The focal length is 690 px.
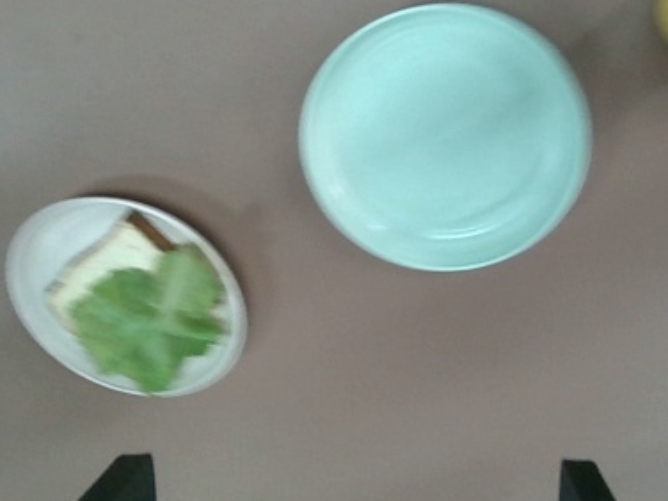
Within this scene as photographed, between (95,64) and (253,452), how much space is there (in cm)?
39.5

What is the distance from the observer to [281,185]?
543mm

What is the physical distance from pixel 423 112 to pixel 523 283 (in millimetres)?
166

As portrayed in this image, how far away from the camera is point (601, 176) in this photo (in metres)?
0.489

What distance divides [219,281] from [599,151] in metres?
0.320

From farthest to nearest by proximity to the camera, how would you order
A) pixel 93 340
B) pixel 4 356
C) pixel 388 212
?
pixel 4 356
pixel 93 340
pixel 388 212

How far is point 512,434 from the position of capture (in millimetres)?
632

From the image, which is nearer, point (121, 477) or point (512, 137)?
point (121, 477)

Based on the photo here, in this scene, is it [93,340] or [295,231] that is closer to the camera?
[295,231]

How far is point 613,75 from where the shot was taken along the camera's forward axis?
0.451 metres

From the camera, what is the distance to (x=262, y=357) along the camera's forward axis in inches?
25.13

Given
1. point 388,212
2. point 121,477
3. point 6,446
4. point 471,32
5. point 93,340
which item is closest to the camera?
point 121,477

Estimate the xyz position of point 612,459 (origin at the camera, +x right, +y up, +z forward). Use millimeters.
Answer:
(261, -196, 626)

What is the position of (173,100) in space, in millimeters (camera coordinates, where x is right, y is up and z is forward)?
(-119, 113, 524)

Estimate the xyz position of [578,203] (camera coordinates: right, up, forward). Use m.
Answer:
(0.185, 0.036, 0.504)

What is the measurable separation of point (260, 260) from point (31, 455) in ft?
1.228

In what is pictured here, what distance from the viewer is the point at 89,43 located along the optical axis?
20.24 inches

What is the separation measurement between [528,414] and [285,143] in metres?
0.328

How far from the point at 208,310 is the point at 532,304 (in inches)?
10.73

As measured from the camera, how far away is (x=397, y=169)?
0.511 meters

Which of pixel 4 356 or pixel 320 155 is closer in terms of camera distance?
pixel 320 155

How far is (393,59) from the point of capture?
468 mm

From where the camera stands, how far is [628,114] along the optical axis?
0.463m
